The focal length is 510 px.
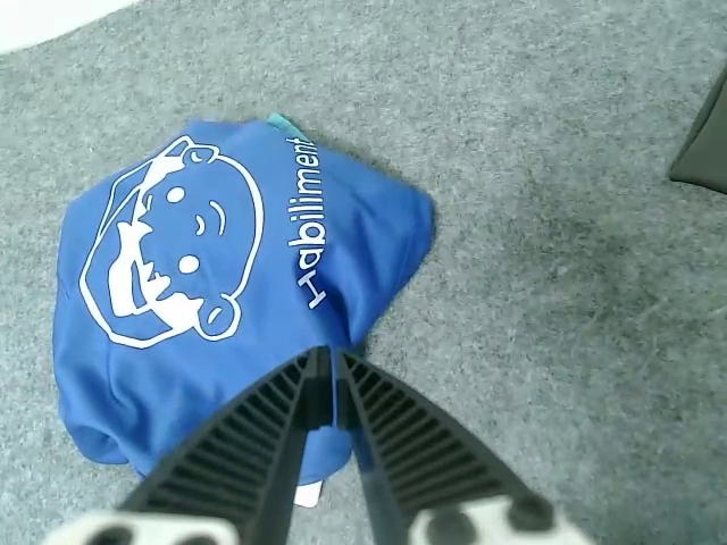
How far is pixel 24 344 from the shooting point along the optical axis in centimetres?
39.4

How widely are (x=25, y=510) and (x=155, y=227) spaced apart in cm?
23.3

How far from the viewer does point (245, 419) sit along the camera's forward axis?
0.10m

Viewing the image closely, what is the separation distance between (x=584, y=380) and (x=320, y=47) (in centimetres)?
29.2

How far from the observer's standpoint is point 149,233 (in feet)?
0.99

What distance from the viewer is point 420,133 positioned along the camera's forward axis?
1.136ft

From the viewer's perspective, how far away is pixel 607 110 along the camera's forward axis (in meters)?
0.32

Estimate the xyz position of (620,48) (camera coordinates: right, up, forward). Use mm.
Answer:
(162, 141, 323)

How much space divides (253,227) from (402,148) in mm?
124

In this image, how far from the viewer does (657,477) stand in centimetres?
26.6

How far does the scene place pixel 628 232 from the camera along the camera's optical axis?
29.6 cm

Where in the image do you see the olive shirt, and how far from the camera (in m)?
[704, 126], 0.297 m

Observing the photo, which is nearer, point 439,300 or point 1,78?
point 439,300

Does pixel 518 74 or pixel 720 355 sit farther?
pixel 518 74

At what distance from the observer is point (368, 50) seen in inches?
14.64

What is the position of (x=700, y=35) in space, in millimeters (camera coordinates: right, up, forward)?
(206, 145, 311)

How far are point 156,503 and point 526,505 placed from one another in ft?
0.19

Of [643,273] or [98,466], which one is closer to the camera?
[643,273]
